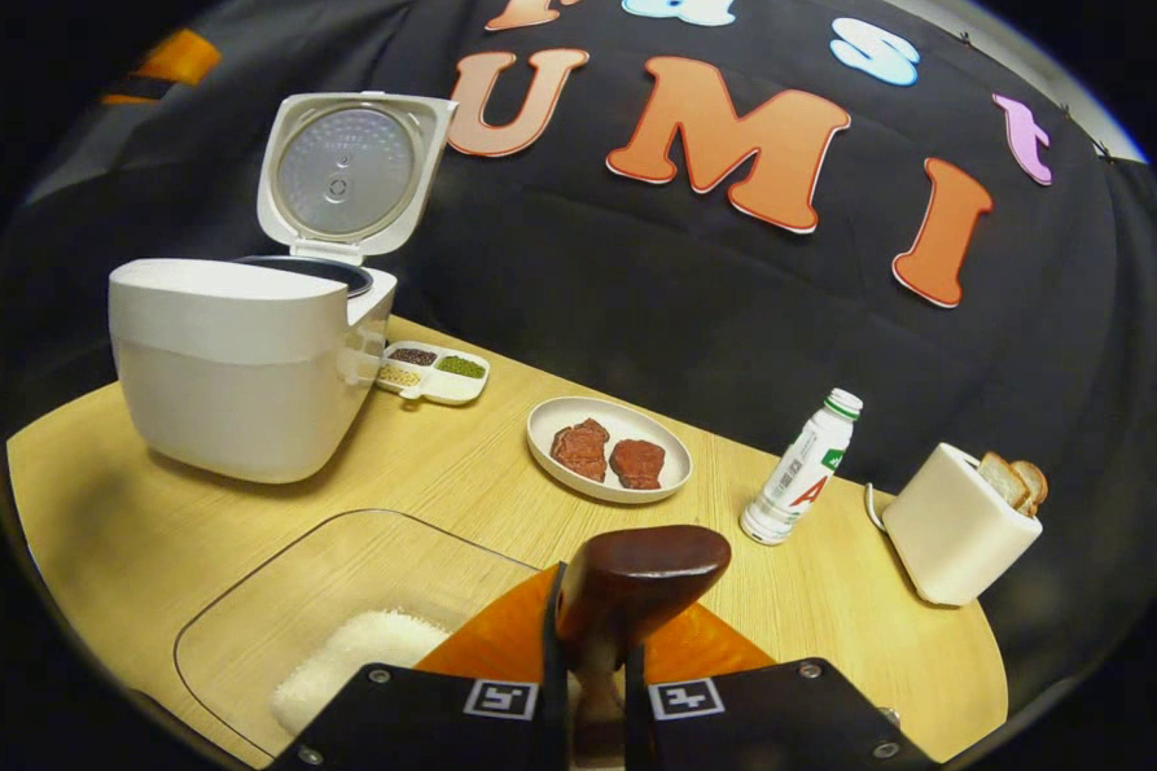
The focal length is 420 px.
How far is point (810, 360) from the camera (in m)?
0.63
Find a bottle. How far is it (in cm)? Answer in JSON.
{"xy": [807, 467], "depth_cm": 36.0}
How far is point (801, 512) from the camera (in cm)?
38.1
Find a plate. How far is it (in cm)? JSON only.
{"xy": [565, 411], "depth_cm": 55.2}
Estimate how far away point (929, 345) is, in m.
0.55
